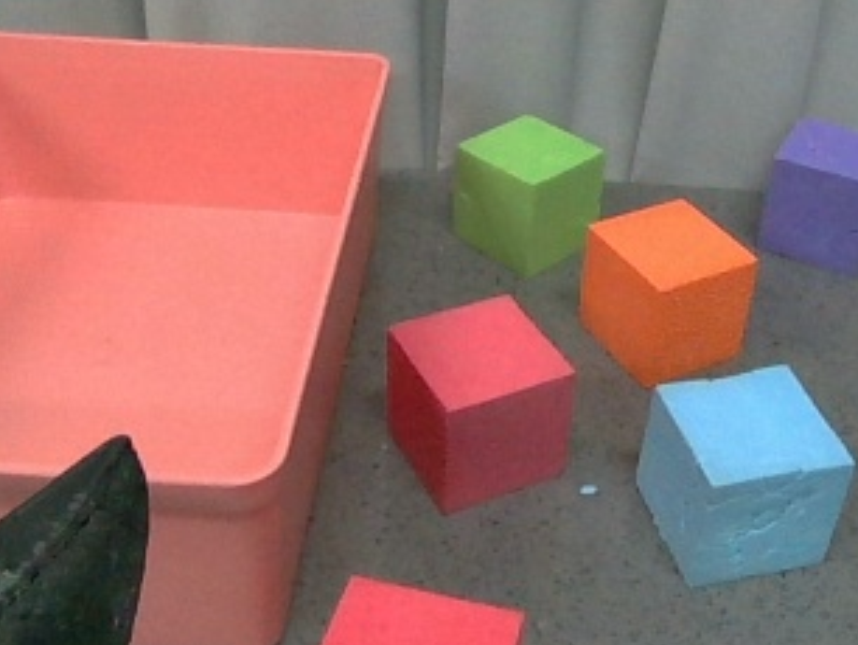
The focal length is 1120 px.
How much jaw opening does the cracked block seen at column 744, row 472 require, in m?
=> 0.093 metres
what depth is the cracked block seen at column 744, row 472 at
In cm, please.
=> 42.2 centimetres
